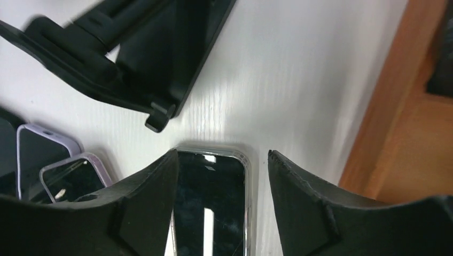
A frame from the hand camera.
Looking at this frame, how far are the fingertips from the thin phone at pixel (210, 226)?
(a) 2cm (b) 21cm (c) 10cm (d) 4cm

(c)

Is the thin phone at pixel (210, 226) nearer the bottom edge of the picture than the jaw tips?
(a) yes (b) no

(a)

